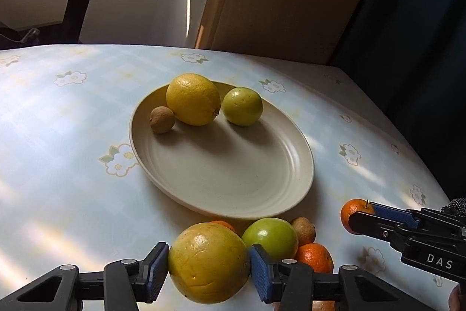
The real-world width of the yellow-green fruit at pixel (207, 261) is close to 41 millimeters.
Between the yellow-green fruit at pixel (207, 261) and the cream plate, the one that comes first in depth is the yellow-green fruit.
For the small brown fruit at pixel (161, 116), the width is 26 millimeters.
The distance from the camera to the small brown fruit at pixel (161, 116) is 276 millimeters.
